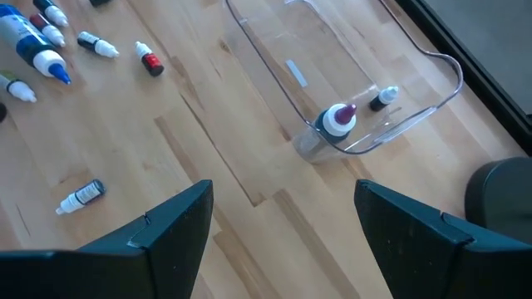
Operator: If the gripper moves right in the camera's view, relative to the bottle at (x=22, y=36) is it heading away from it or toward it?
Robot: away from it
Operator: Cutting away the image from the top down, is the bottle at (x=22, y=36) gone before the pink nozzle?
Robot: yes
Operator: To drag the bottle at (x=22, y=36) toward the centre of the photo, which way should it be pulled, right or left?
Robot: right
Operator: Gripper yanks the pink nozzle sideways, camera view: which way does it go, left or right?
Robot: left
